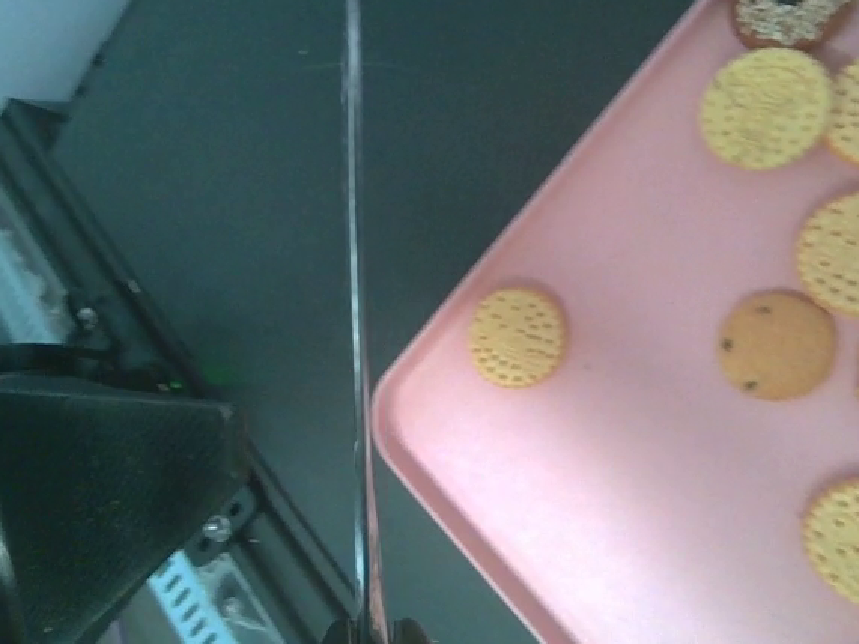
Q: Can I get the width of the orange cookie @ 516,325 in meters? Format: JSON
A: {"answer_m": 0.045}
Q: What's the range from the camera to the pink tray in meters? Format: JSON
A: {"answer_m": 0.292}
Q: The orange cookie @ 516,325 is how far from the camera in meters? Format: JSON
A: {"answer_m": 0.309}
